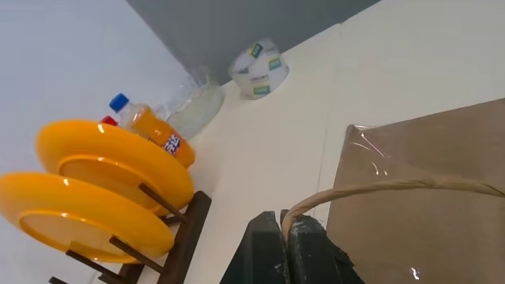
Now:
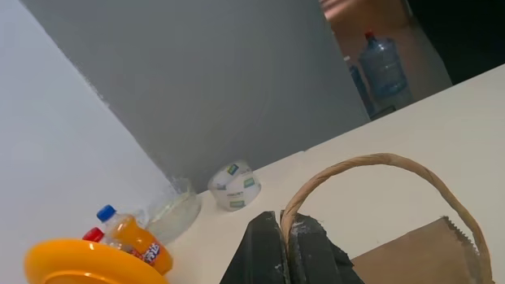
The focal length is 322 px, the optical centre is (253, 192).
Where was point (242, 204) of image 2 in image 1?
[267, 90]
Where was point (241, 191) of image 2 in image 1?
[265, 74]
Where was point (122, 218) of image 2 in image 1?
[137, 108]
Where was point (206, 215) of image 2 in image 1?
[228, 107]
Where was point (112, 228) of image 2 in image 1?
[128, 119]
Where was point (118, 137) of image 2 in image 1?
[129, 22]
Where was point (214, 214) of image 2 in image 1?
[237, 105]
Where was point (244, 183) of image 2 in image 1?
[269, 64]
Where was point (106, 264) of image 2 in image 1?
[118, 149]
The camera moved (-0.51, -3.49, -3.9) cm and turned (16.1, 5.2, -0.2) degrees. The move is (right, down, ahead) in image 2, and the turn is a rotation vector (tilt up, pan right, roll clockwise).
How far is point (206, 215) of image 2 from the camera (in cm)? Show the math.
In image 1: (228, 107)
Lens distortion: small
Without the rotation = (228, 107) rotated by (-16.1, -5.2, 0.2) degrees = (200, 199)
Shift in y = 199 - 215 = -16 px
Pixels from centre = 199 - 192 = 7 px
Depth = (focal length * move down - pixels from centre * move ahead) / shift = (322 * (-3.49) - 7 * (-3.9)) / (-16) = (-1123.78 - (-27.3)) / (-16) = -1096.48 / (-16) = 68.5 cm
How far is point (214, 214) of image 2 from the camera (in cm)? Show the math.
In image 1: (237, 105)
Lens distortion: small
Without the rotation = (237, 105) rotated by (-16.1, -5.2, 0.2) degrees = (209, 197)
Shift in y = 197 - 214 = -17 px
Pixels from centre = 197 - 192 = 5 px
Depth = (focal length * move down - pixels from centre * move ahead) / shift = (322 * (-3.49) - 5 * (-3.9)) / (-17) = (-1123.78 - (-19.5)) / (-17) = -1104.28 / (-17) = 65.0 cm
